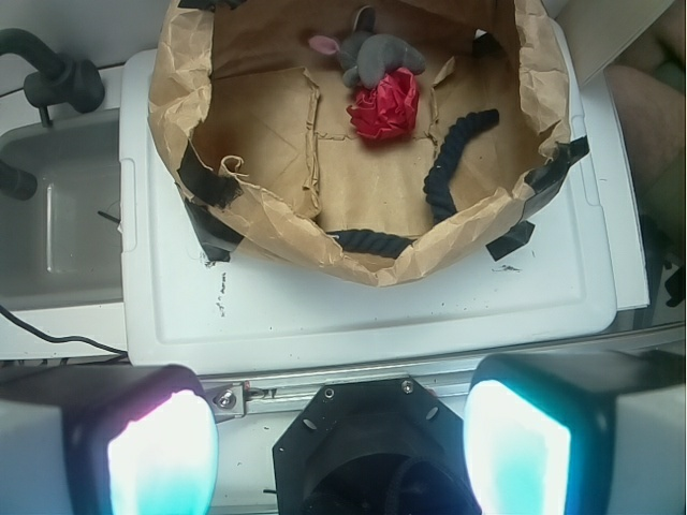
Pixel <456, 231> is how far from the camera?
~170 millimetres
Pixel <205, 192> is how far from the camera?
~174 millimetres
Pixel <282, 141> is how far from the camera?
~295 millimetres
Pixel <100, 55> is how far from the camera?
~314 millimetres
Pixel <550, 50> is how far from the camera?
~192 millimetres
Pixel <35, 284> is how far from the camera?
~347 millimetres
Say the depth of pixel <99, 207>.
~371 millimetres
